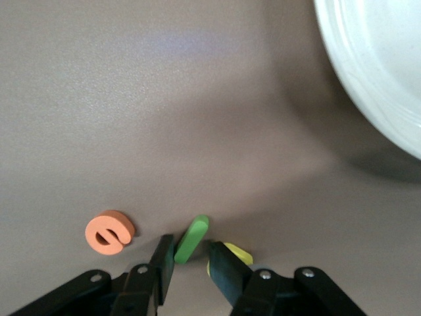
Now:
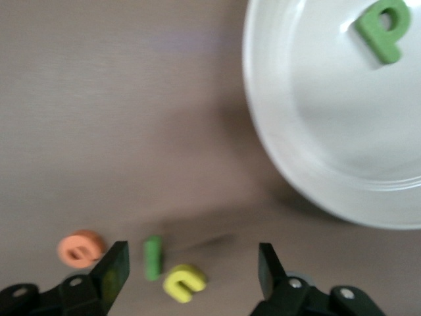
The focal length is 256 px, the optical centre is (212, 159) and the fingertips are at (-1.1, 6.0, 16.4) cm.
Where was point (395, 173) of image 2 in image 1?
out of view
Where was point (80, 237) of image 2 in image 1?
[108, 217]
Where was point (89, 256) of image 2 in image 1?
[120, 241]
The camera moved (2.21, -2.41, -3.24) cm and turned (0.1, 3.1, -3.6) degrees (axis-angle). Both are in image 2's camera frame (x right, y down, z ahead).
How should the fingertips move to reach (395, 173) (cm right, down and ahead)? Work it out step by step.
Match in image 1: out of view, so can't triangulate
Depth by eye: about 16.2 cm
Right of the camera = (x - centre x) * depth / focal length = (395 - 212) * 16.2 / 256 = 11.6 cm
Down from the camera = (y - centre y) * depth / focal length = (173 - 159) * 16.2 / 256 = 0.9 cm
From the fingertips = (right, down, depth) - fingertips = (11.6, 0.9, 16.2) - (-1.1, 6.0, 16.4) = (12.7, -5.1, -0.2) cm
Would closing now pinch that exact spot? no
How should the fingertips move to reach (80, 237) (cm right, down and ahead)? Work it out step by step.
Match in image 1: (108, 217)
Lens distortion: small
Without the rotation = (108, 217) rotated by (-0.1, -3.1, 3.6) degrees = (88, 212)
Shift in y = 212 - 237 = -25 px
Pixels from centre = 212 - 159 = 53 px
Depth = (focal length * move down - pixels from centre * move ahead) / shift = (256 * (-2.41) - 53 * (-3.24)) / (-25) = (-616.96 - (-171.72)) / (-25) = -445.24 / (-25) = 17.8 cm
Right of the camera = (x - centre x) * depth / focal length = (80 - 212) * 17.8 / 256 = -9.2 cm
Down from the camera = (y - centre y) * depth / focal length = (237 - 159) * 17.8 / 256 = 5.4 cm
From the fingertips = (right, down, depth) - fingertips = (-9.2, 5.4, 17.8) - (-1.1, 6.0, 16.4) = (-8.1, -0.6, 1.4) cm
Would closing now pinch that exact spot? no
